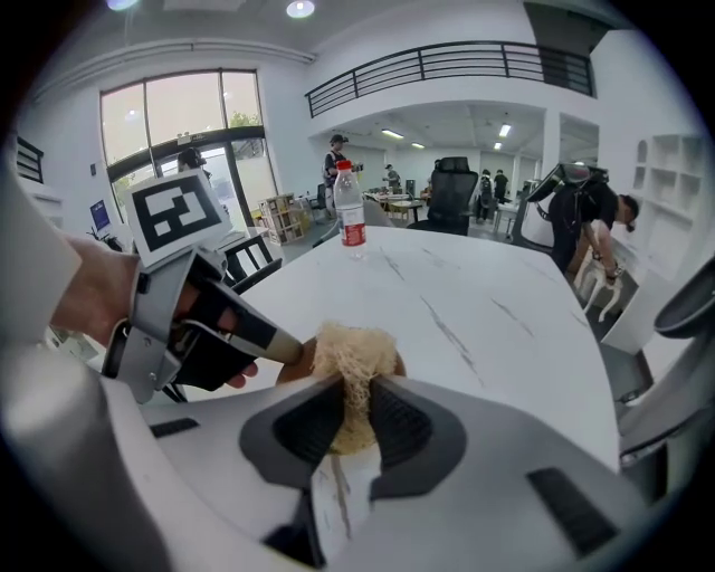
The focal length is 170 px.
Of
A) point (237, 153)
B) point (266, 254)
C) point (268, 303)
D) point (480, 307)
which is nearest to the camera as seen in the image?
point (480, 307)

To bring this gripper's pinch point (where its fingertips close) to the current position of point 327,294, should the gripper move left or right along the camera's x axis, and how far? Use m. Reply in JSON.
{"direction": "left", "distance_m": 0.054}

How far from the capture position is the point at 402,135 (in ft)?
13.159

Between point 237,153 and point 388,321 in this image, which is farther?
point 237,153

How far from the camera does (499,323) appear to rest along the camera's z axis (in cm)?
20.8

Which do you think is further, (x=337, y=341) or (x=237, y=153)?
(x=237, y=153)

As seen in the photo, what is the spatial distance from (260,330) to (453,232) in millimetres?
1648

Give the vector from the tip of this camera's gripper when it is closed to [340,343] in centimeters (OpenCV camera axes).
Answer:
(-0.6, -1.7, 0.0)

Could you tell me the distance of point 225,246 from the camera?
0.837 metres

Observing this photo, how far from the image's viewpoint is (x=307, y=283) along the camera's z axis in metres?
0.360

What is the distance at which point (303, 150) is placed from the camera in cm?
337.9

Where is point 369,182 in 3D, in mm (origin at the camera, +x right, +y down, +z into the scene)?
(297, -3365, 4798)

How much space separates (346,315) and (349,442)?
183mm

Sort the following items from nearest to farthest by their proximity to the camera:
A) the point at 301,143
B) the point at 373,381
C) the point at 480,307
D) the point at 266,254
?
the point at 373,381 < the point at 480,307 < the point at 266,254 < the point at 301,143

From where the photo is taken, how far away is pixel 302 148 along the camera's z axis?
3.334 metres

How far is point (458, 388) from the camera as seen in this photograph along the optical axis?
0.153m

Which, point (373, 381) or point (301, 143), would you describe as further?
point (301, 143)

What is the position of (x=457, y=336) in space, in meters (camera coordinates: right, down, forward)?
(0.133, 0.065, 0.207)

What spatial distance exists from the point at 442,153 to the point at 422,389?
21.335 feet

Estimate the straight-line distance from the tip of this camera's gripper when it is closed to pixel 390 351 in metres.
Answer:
0.030

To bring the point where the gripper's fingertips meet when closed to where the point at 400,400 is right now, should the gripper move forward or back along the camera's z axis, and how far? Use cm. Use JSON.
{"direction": "back", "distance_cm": 3.6}

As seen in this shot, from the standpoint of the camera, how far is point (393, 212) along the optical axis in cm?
361.6

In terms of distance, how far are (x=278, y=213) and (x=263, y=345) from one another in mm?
3277

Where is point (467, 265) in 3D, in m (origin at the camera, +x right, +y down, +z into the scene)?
(0.246, -0.054, 0.345)

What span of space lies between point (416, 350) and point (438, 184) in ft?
6.412

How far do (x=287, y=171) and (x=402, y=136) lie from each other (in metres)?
3.660

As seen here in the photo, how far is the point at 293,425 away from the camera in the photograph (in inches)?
2.25
